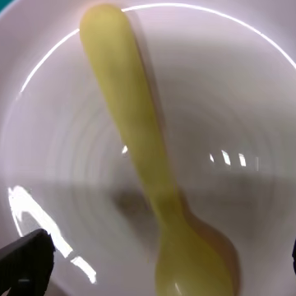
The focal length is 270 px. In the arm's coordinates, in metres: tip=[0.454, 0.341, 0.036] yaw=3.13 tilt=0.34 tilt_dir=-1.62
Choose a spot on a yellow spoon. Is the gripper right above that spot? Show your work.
Yellow spoon: at (146, 160)
Where the gripper would land: (171, 213)
Error right in the image ≈ -0.012 m
Error up in the image ≈ 0.025 m
Image right, in the arm's axes = (cos(yaw), sin(yaw)) = (cos(3.13), sin(3.13)) = (-1.000, 0.012)
Image up, in the arm's axes = (-sin(yaw), cos(yaw)) = (-0.012, -1.000)
Move = error right × image right + error up × image up = -0.012 × (-1.000, 0.012) + 0.025 × (-0.012, -1.000) = (0.012, -0.025) m
Goal = tip + move = (0.454, 0.341) + (0.012, -0.025) = (0.466, 0.316) m
Length of the move = √(0.012² + (-0.025)²) = 0.028 m
Lined up (within 0.02 m)? 0.028 ≥ 0.02, so no
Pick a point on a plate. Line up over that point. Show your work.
Plate: at (282, 123)
Where the gripper would land: (171, 213)
Error right in the image ≈ 0.051 m
Error up in the image ≈ 0.043 m
Image right, in the arm's axes = (cos(yaw), sin(yaw)) = (cos(3.13), sin(3.13)) = (-1.000, 0.012)
Image up, in the arm's axes = (-sin(yaw), cos(yaw)) = (-0.012, -1.000)
Move = error right × image right + error up × image up = 0.051 × (-1.000, 0.012) + 0.043 × (-0.012, -1.000) = (-0.052, -0.042) m
Goal = tip + move = (0.454, 0.341) + (-0.052, -0.042) = (0.402, 0.299) m
Length of the move = √((-0.052)² + (-0.042)²) = 0.067 m
Lined up already (within 0.02 m)? 0.067 ≥ 0.02, so no
